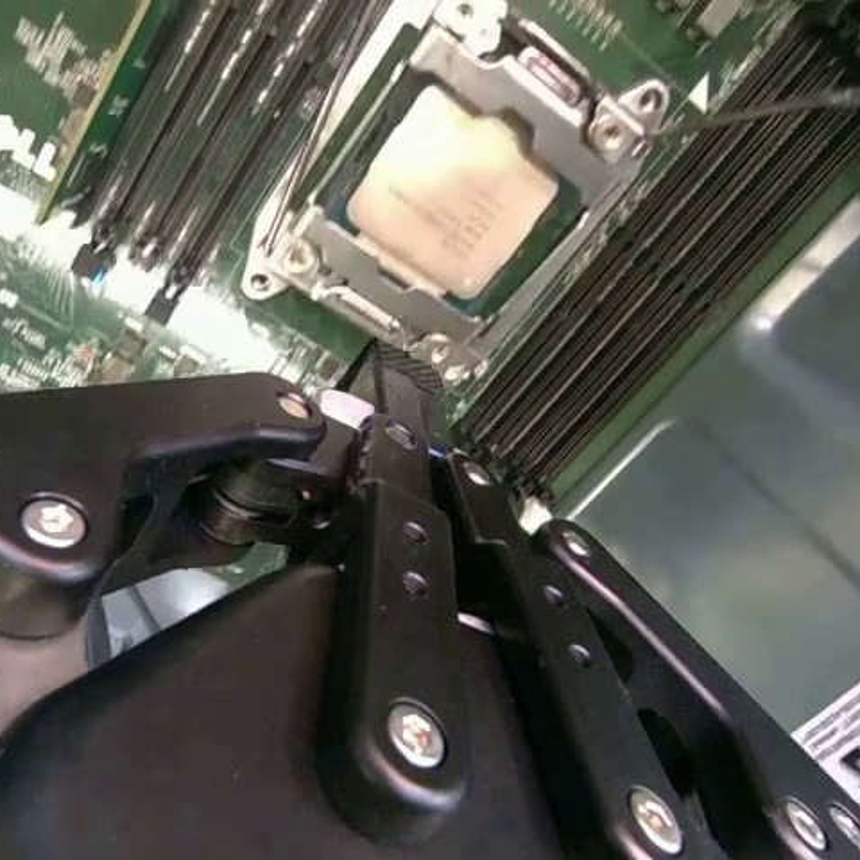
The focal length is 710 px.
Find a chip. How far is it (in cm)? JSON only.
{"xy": [450, 196], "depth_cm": 18.0}
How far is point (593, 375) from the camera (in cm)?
20.9
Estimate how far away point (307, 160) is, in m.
0.181
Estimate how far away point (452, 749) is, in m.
0.065
